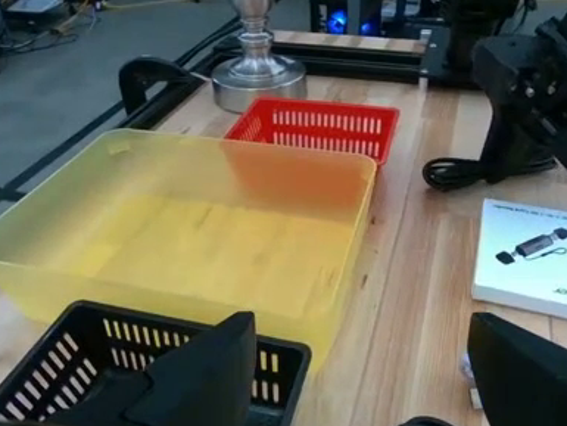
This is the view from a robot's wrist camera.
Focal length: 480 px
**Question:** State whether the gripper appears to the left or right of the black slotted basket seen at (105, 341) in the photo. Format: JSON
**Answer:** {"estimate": "right"}

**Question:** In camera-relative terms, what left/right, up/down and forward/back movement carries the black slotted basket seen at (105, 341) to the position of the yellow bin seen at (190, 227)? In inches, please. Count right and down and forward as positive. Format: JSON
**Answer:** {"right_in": 0.7, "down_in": -3.1, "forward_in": 5.3}

